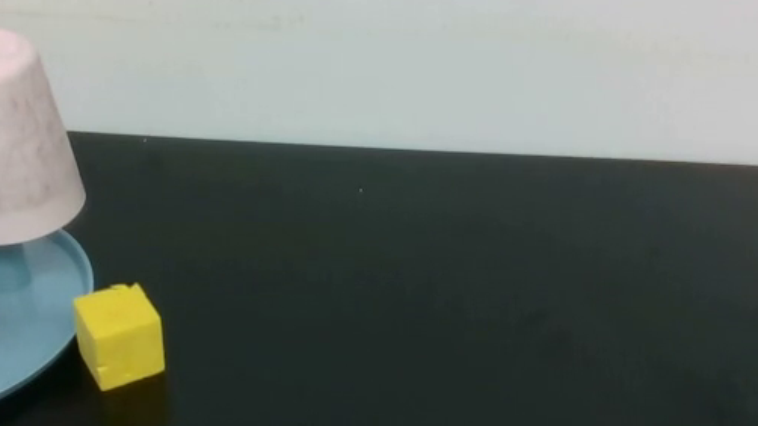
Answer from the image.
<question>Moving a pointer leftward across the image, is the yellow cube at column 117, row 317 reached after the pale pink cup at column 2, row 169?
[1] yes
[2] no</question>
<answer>2</answer>
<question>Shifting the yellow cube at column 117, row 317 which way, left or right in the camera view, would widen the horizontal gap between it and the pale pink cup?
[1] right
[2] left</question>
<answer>1</answer>
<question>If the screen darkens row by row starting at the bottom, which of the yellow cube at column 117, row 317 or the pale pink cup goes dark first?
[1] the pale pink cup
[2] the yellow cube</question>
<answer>2</answer>
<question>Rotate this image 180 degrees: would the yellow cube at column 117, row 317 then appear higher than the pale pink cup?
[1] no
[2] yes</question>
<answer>2</answer>
